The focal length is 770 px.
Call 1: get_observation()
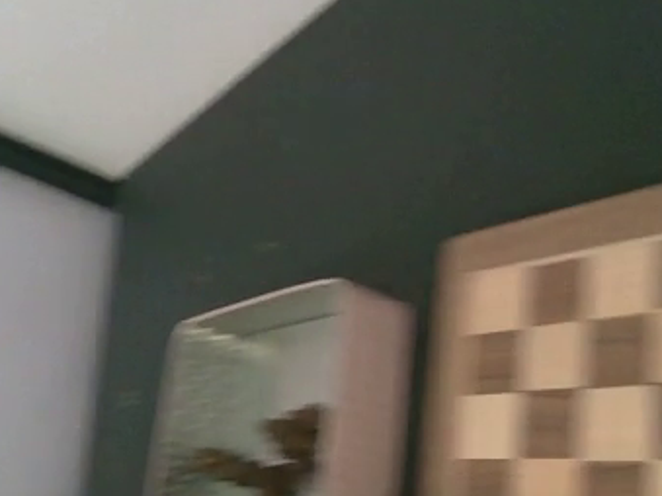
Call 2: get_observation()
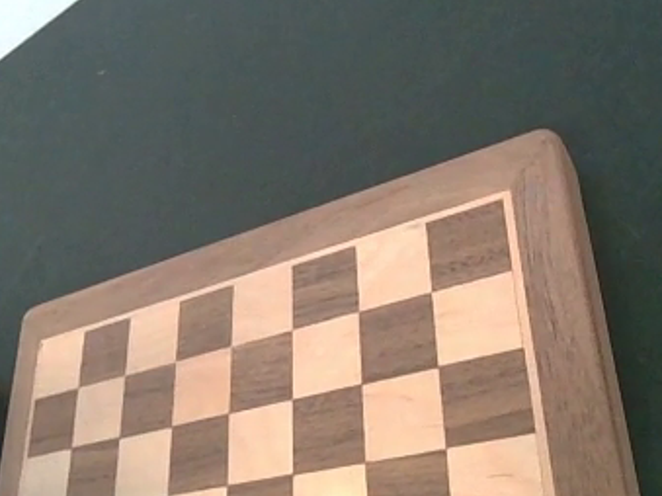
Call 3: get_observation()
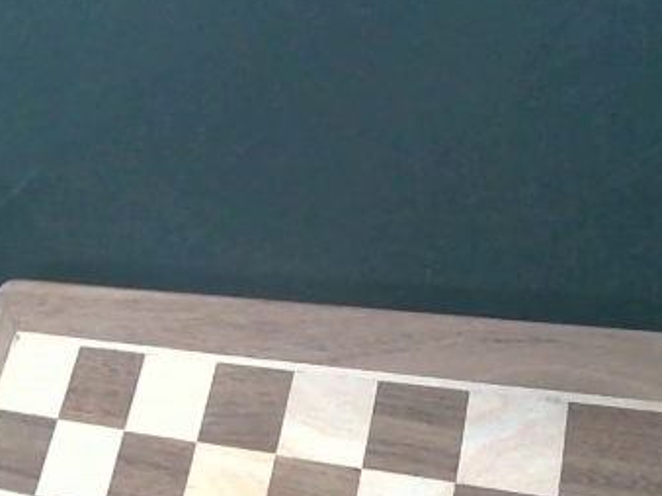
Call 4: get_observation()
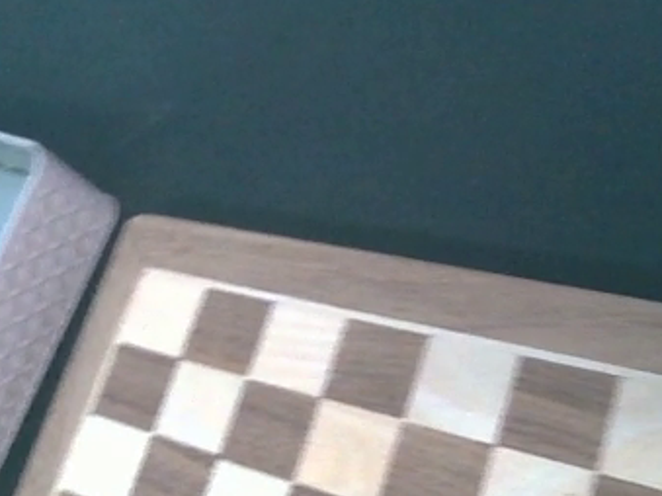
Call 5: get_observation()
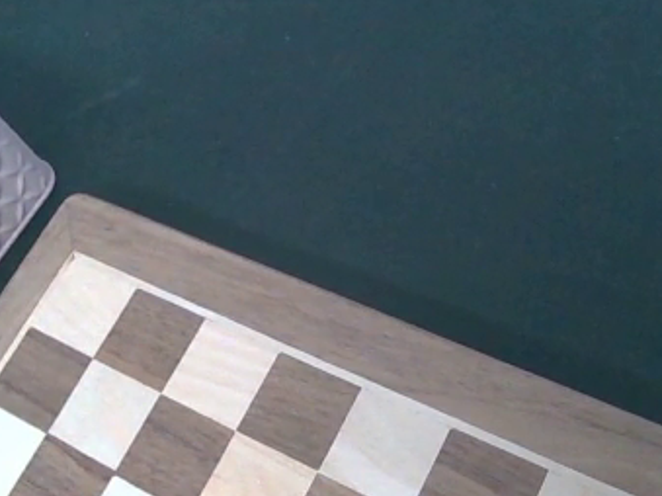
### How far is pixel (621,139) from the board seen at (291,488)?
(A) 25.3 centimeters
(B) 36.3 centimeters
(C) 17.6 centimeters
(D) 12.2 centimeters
C

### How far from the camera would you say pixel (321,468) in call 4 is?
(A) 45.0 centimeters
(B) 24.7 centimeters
B

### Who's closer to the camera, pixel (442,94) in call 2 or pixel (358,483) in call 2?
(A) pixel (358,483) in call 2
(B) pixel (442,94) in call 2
A

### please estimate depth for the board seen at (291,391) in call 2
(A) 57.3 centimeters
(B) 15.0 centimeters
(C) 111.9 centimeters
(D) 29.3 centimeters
D

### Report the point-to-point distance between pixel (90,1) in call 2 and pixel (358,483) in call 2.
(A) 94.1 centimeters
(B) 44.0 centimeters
B

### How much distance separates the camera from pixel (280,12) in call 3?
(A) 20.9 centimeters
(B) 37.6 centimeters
B

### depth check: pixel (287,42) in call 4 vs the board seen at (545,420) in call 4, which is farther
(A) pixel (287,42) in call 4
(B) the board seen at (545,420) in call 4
A

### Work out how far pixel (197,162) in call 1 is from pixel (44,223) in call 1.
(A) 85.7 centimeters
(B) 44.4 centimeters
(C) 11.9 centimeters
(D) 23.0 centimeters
D

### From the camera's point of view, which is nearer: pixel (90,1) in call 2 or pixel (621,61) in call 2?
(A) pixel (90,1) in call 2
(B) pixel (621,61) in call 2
B

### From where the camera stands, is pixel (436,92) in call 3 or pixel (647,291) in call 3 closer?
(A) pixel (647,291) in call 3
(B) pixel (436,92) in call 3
A

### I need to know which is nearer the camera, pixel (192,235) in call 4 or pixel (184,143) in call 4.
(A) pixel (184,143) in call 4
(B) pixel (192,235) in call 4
B

